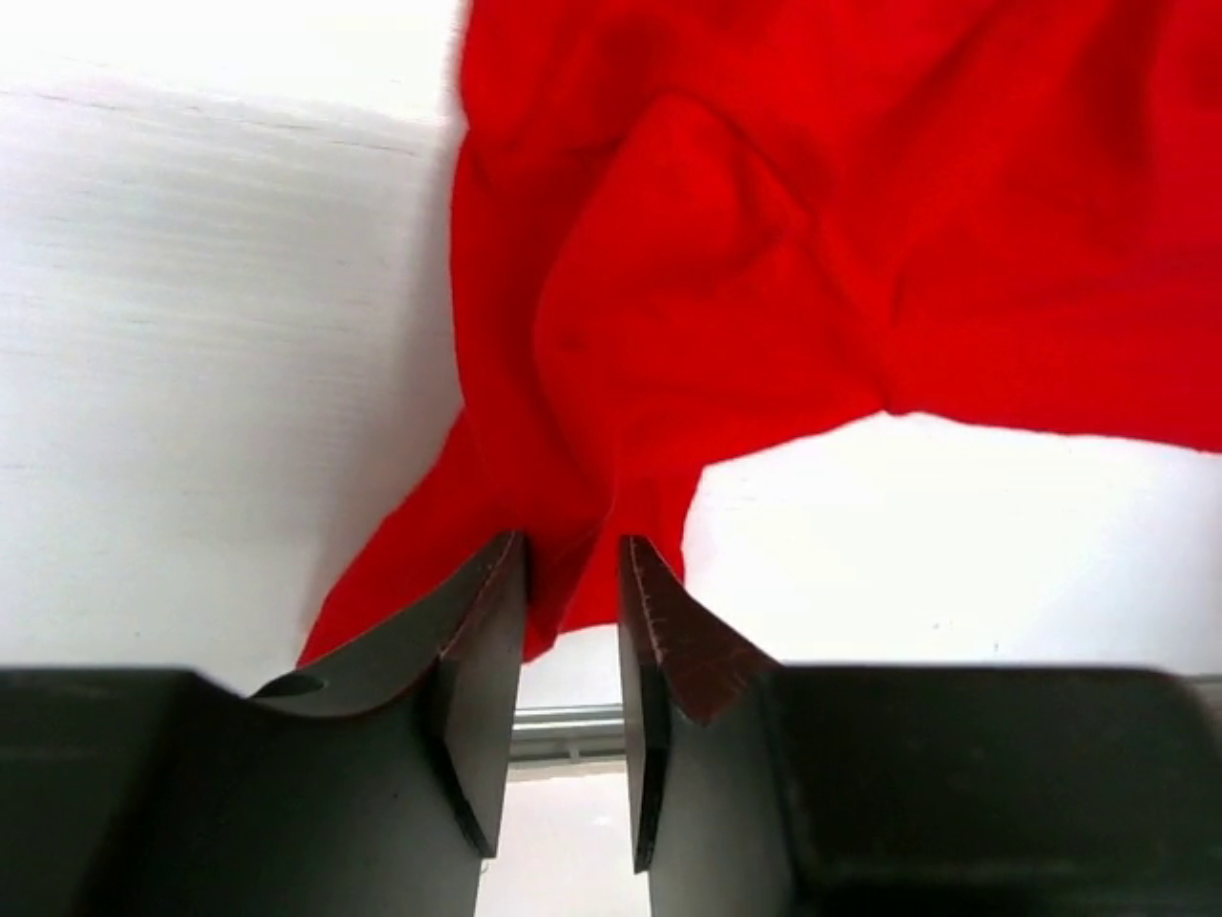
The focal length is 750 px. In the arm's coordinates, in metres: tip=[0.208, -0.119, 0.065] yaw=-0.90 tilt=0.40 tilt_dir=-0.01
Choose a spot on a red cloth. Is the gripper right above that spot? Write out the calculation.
Red cloth: pixel (753, 224)
Where the gripper would land: (529, 437)
Error right in the picture ~ 0.059 m
Error up in the picture ~ 0.047 m
Picture right, in the arm's axes = (cos(yaw), sin(yaw)) = (cos(-0.90), sin(-0.90)) = (0.622, -0.783)
Picture up, in the arm's axes = (-sin(yaw), cos(yaw)) = (0.783, 0.622)
Move = error right * picture right + error up * picture up = 0.059 * (0.622, -0.783) + 0.047 * (0.783, 0.622) = (0.073, -0.017) m
New position = tip + move = (0.208, -0.119) + (0.073, -0.017) = (0.281, -0.136) m
Length of the move = sqrt(0.073**2 + (-0.017)**2) = 0.075 m
Lined up (within 0.02 m)? 0.075 >= 0.02, so no
